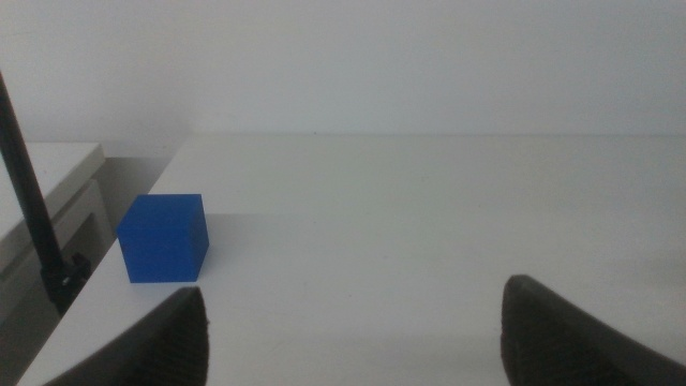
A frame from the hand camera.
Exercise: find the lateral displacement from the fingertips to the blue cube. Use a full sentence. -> The left-right offset of the blue cube with respect to the end effector is 13.7 cm to the left.
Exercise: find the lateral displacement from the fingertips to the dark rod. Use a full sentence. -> The left-right offset of the dark rod with respect to the end effector is 28.5 cm to the left.
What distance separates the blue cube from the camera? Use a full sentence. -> From where the picture was taken, the blue cube is about 36.1 cm away.
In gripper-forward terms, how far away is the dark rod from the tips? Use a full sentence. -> Only counting the approach direction, the dark rod is forward of the fingertip plane by 30.6 cm.
